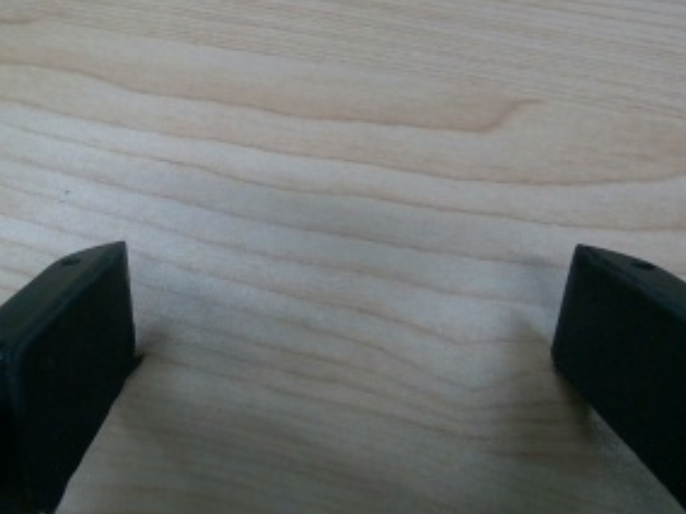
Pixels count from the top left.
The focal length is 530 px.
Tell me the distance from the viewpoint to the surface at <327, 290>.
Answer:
~10.6 centimeters
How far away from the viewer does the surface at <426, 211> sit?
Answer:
~11.7 centimeters
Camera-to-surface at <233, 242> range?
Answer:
~10.9 centimeters
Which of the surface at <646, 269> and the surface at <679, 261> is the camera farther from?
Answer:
the surface at <679, 261>
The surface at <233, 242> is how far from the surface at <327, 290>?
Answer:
~2.3 centimeters
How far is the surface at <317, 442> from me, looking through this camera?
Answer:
~9.3 centimeters
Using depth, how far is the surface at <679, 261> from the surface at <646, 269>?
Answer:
~4.1 centimeters
